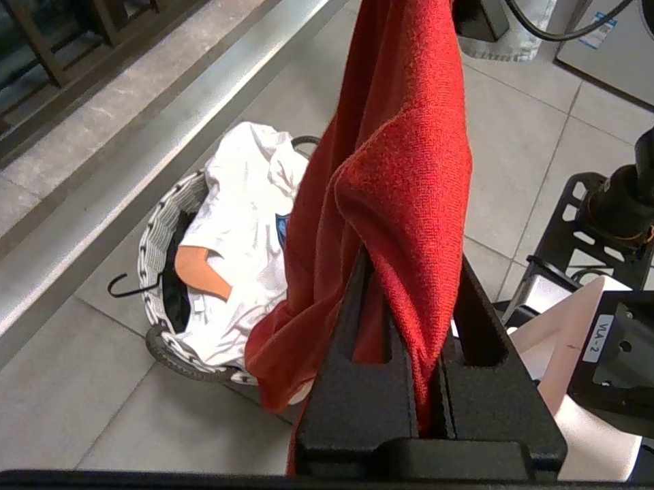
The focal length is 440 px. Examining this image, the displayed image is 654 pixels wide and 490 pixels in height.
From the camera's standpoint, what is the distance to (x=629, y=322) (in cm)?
29.2

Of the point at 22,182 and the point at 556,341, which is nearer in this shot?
the point at 556,341

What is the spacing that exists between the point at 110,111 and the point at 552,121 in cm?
124.3

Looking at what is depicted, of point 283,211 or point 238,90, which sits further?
point 238,90

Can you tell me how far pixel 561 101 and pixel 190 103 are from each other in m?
1.16

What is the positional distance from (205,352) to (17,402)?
0.53 meters

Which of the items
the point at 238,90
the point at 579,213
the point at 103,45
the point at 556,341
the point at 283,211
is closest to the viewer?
the point at 556,341

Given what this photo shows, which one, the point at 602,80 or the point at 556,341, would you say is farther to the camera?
the point at 602,80

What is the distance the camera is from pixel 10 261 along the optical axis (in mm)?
834

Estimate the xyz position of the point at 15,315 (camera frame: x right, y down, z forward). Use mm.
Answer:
(-596, 136, 902)

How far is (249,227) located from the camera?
0.73m

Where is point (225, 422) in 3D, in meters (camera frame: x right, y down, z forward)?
(-0.205, 0.367, 0.923)

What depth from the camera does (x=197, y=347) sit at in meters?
0.65

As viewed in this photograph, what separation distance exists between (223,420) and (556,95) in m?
1.40

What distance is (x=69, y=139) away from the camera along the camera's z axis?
0.86m

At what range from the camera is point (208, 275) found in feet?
2.32

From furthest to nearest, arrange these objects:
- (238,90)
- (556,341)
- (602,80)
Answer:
(602,80) > (238,90) > (556,341)

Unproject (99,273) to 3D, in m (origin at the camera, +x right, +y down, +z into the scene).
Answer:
(-0.510, 0.065, 1.045)

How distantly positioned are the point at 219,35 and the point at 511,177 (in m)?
0.86

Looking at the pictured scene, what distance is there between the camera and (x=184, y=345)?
659 millimetres

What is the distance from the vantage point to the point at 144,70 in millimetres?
944

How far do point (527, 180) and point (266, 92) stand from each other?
0.81 m

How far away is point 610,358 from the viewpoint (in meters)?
0.28
